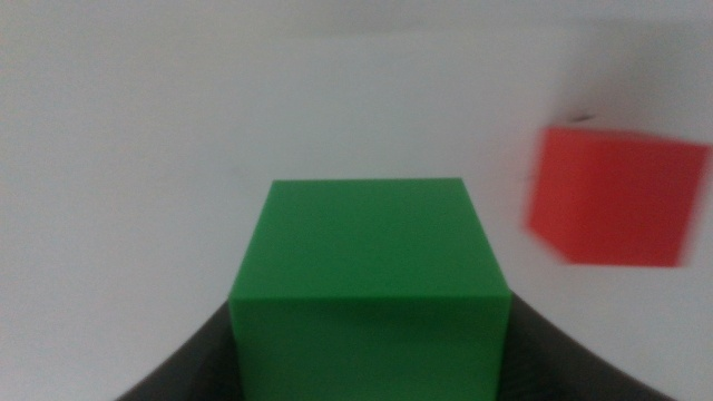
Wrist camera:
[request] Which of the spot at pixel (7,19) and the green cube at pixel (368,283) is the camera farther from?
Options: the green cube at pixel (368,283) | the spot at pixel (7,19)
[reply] the spot at pixel (7,19)
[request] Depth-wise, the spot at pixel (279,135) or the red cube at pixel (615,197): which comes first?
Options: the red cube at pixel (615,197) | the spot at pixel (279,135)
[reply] the red cube at pixel (615,197)
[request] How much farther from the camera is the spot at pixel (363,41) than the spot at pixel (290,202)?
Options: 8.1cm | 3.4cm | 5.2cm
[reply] 8.1cm
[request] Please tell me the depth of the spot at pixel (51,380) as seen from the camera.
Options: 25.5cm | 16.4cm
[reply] 25.5cm
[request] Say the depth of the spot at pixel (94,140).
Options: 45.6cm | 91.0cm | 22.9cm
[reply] 22.9cm
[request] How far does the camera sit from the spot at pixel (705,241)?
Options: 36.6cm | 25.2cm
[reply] 25.2cm
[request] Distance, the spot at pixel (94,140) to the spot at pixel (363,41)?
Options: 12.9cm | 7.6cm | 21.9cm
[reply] 12.9cm
